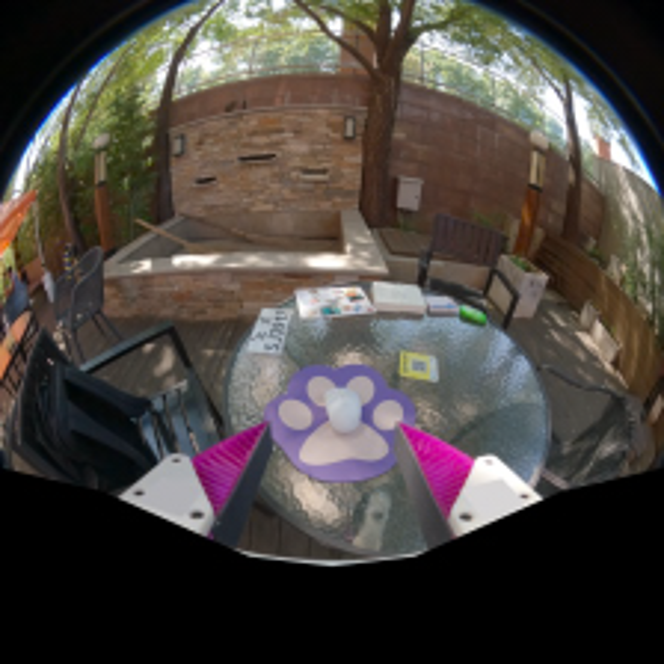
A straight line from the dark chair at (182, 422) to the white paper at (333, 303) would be 63.4 cm long.
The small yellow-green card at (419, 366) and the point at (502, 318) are 214.2 cm apart.
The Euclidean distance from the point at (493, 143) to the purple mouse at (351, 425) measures 421.6 cm.
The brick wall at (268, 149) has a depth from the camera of 251.2 cm.
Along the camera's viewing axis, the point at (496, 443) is 39.6 cm out.
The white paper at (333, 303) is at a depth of 74.1 cm.
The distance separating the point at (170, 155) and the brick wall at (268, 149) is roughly 143.8 cm.
